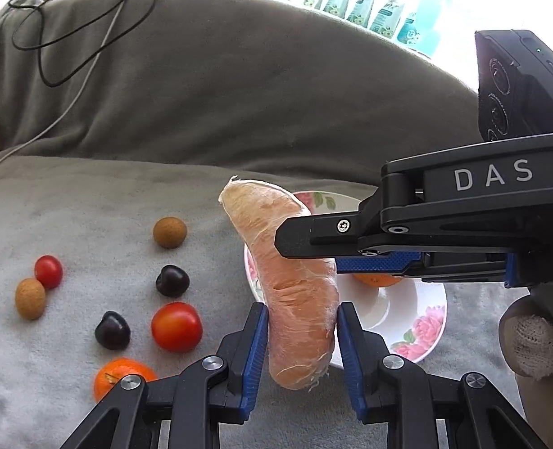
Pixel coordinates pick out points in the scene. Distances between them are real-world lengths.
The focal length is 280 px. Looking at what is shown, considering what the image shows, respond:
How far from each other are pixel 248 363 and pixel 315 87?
0.29 m

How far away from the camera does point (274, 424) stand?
0.14 meters

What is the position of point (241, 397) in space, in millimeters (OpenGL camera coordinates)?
(-11, -49, -67)

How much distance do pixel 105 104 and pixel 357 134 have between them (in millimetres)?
315

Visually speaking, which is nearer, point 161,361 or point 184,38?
point 161,361

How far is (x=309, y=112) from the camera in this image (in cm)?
30.5

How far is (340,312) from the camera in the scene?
0.11m

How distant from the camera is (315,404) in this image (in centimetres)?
15.0

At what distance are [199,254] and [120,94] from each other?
0.21 m

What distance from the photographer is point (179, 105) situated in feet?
0.91

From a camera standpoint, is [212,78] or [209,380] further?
[212,78]

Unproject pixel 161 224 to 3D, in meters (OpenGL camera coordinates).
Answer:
(-0.091, 0.001, -0.206)

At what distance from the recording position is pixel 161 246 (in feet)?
0.69

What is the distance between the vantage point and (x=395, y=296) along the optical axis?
0.738 feet

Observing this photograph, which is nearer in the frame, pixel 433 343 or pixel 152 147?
pixel 433 343

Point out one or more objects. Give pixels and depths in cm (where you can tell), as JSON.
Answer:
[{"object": "tangerine", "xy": [121, 367], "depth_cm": 11.6}, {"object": "curved fruit wedge", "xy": [295, 282], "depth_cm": 12.0}, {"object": "floral plate", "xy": [426, 327], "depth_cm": 18.6}, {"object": "grey cushion", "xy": [219, 89], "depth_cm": 27.3}, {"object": "cherry tomato", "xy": [48, 272]}]

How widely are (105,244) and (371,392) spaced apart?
8.57 inches

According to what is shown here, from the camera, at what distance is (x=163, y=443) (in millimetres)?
112
